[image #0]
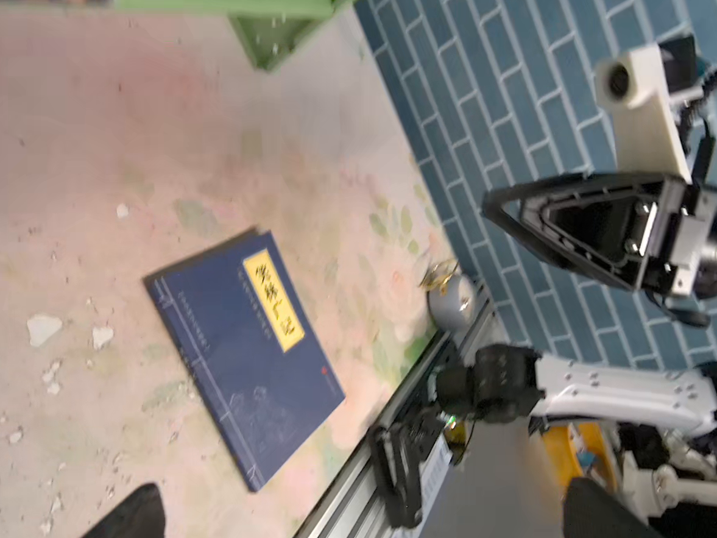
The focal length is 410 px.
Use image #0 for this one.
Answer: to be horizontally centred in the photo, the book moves right.
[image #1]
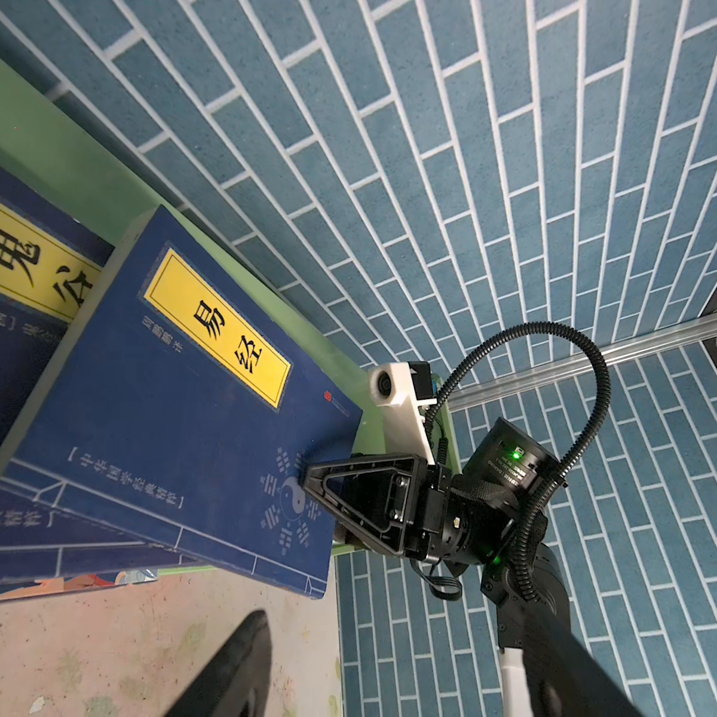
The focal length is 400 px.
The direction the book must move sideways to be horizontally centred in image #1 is right.
